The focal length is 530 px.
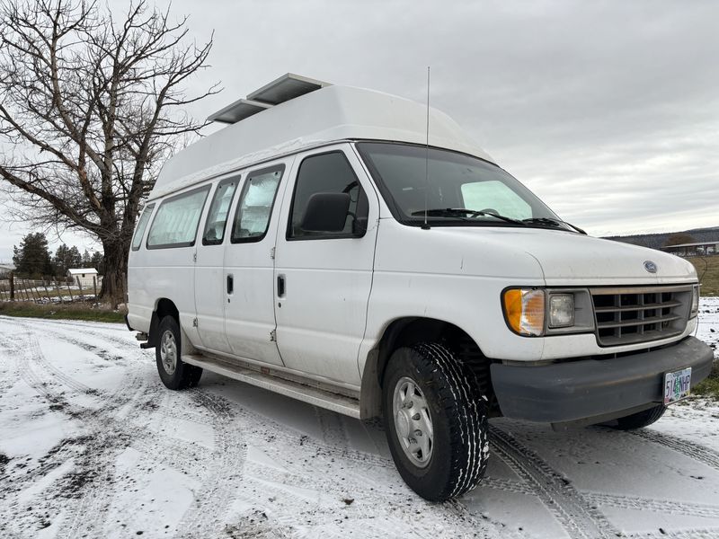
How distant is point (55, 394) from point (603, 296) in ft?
19.0

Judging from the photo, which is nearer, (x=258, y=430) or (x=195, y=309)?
(x=258, y=430)

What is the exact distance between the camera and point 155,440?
13.8 ft

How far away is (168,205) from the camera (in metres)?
6.30

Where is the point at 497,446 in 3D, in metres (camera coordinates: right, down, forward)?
(1.00, 1.29, 3.82)

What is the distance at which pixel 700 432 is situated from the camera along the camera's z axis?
3943 mm

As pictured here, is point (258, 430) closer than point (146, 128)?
Yes

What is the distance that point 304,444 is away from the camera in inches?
157

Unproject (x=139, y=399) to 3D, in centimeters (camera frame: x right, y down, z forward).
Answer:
(-235, 139, 561)

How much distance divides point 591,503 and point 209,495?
2.21 meters

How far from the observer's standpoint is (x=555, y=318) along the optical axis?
2.57 m

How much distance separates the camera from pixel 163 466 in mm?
3639

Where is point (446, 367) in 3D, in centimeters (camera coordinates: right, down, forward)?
(47, 54, 288)

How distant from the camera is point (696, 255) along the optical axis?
6.92 meters

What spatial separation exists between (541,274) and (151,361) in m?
6.83

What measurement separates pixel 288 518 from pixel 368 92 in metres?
3.00

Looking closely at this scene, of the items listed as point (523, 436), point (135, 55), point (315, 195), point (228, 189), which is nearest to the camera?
point (315, 195)

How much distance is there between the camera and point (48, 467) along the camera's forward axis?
3.71 meters

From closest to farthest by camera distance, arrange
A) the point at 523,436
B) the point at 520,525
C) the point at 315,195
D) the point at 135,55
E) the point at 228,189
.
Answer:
the point at 520,525
the point at 315,195
the point at 523,436
the point at 228,189
the point at 135,55

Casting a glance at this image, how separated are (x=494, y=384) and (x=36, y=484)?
2998 millimetres

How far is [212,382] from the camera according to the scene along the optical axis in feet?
20.8

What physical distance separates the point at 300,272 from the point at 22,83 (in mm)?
21994

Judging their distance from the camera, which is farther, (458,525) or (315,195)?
(315,195)
